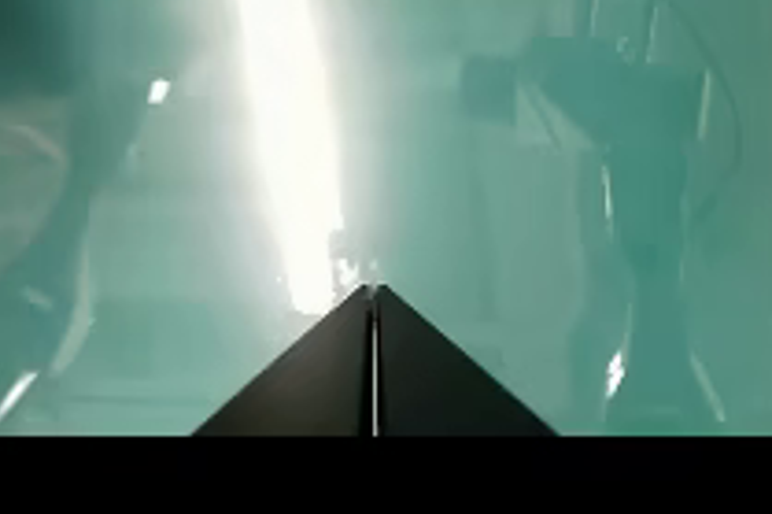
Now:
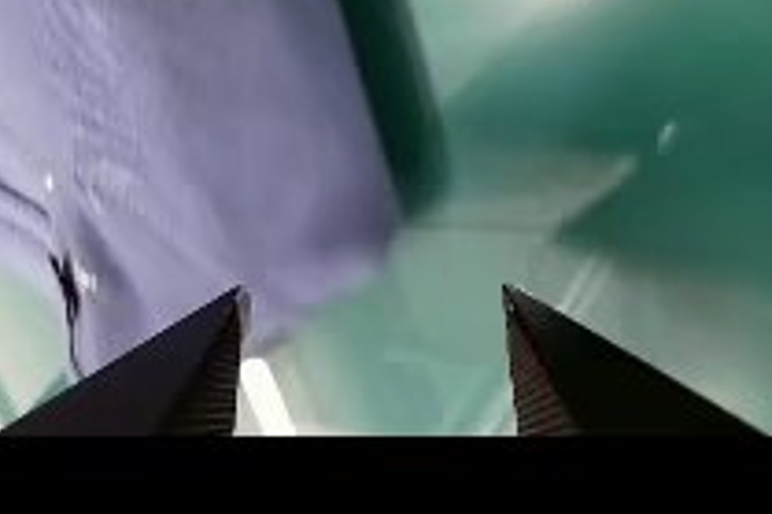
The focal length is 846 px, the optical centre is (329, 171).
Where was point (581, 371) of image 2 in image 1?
on the gripper
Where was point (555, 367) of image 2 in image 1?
on the gripper
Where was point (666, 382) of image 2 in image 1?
on the gripper
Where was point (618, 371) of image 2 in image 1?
on the gripper
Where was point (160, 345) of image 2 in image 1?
on the gripper
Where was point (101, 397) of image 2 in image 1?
on the gripper
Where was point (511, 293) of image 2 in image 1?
on the gripper
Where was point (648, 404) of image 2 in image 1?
on the gripper
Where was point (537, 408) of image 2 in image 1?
on the gripper
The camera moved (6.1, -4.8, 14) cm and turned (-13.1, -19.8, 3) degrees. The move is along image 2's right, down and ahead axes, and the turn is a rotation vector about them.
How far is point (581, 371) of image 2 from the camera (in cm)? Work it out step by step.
In image 1: it moves with the camera, so can't triangulate
Estimated depth ≈ 14.7 cm
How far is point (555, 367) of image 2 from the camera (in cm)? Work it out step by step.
In image 1: it moves with the camera, so can't triangulate
Estimated depth ≈ 15.3 cm
